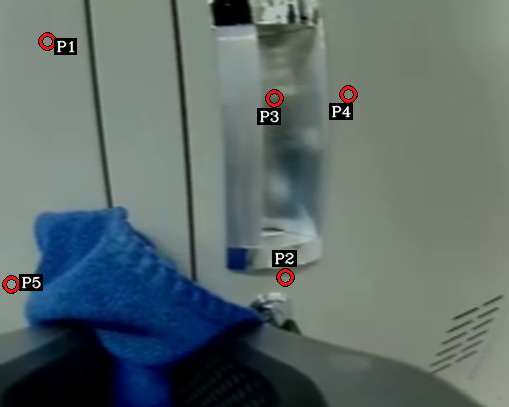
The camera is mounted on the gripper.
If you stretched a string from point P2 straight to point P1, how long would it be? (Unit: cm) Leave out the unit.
13.7
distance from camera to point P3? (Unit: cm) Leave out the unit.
10.0
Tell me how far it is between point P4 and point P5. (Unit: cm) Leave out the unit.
16.8
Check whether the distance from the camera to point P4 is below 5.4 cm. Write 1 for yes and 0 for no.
0
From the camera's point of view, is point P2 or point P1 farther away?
point P2
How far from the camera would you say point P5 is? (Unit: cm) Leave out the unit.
9.0
